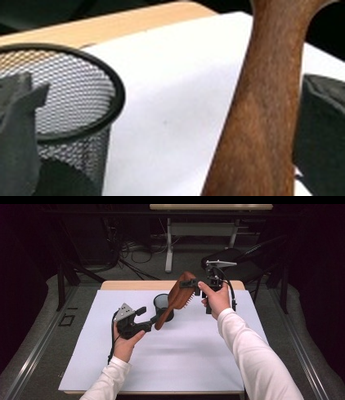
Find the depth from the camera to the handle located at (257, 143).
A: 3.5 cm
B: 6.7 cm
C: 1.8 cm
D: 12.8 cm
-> D
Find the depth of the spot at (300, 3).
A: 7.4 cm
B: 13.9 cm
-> B
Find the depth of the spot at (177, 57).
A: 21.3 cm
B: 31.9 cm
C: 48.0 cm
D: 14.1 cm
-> C
